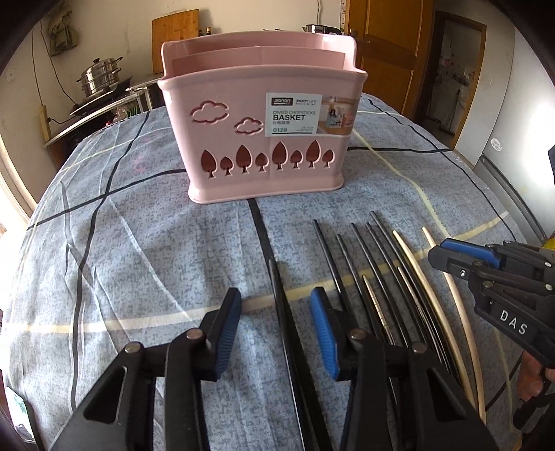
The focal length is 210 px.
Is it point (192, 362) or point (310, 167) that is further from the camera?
point (310, 167)

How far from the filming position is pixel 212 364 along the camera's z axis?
0.210ft

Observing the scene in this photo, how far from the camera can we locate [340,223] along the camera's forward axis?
163mm

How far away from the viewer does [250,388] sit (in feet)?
0.306

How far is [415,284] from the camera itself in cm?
12.8

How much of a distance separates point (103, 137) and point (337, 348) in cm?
51.6

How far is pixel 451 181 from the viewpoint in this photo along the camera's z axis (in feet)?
0.685

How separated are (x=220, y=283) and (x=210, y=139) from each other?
0.100 m

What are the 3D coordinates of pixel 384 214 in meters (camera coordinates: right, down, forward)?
(0.096, -0.021, 0.169)

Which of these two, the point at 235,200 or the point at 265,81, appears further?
the point at 235,200

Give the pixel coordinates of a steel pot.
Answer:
[101, 75]

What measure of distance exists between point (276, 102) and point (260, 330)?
0.470 feet

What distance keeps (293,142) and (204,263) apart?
0.110m

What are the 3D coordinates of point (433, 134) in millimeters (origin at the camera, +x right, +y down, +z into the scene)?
(2310, -1521, 2186)

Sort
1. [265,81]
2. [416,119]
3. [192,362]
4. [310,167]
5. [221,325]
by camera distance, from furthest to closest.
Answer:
[416,119] > [310,167] > [265,81] > [221,325] > [192,362]

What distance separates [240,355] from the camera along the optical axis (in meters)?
0.104

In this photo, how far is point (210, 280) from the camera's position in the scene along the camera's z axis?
13.1cm

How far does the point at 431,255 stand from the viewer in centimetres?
13.6
